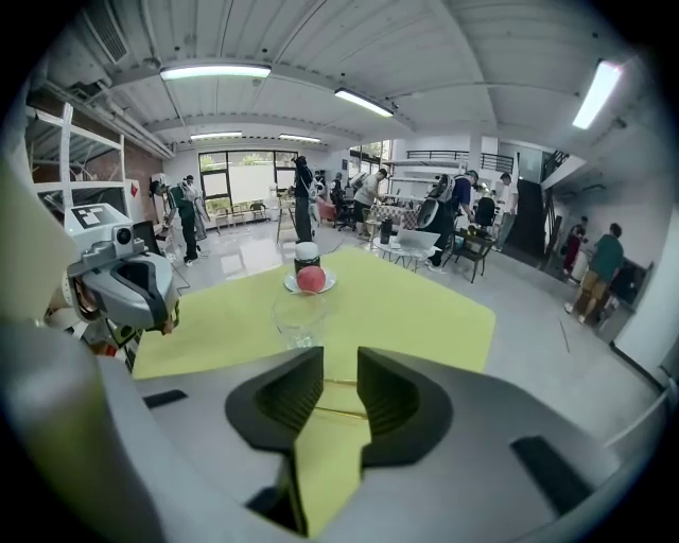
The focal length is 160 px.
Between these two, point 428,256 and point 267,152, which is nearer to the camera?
point 428,256

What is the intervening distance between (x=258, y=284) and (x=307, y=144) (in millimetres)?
5344

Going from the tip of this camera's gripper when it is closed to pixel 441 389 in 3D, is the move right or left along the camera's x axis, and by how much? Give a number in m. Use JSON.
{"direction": "right", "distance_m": 0.048}

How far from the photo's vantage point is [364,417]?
0.168 meters

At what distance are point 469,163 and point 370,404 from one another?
148.68 inches

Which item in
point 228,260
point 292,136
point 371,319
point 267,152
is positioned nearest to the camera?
point 371,319

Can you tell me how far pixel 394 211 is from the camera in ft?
8.961

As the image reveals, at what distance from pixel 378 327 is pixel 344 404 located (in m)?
0.172

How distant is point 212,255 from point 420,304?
11.030ft

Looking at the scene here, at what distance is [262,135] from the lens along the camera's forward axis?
10.378ft

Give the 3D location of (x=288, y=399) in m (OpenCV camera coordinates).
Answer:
(-0.026, 0.067, 0.067)

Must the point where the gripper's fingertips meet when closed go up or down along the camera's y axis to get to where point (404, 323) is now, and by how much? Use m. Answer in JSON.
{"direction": "down", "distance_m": 0.071}

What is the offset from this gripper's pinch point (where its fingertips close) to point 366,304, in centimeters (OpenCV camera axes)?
(7.4, 3.7, 28.0)

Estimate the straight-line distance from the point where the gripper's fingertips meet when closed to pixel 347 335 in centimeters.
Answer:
21.4

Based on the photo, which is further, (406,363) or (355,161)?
(355,161)

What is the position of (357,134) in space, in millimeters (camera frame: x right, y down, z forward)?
(474, -3604, 3551)

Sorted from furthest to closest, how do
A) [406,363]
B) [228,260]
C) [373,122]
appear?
[373,122]
[228,260]
[406,363]

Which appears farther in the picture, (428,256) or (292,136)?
(292,136)

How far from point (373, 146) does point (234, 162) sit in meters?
4.142

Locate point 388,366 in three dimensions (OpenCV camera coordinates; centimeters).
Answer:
(2.6, 5.1, 7.4)

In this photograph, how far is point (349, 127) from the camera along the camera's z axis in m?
3.175

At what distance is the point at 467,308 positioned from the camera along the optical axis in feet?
1.192

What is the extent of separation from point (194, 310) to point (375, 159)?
5682 millimetres

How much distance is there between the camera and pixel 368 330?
317 millimetres

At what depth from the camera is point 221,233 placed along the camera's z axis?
3.579 meters

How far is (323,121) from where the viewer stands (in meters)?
2.863

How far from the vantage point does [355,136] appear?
3.573 meters
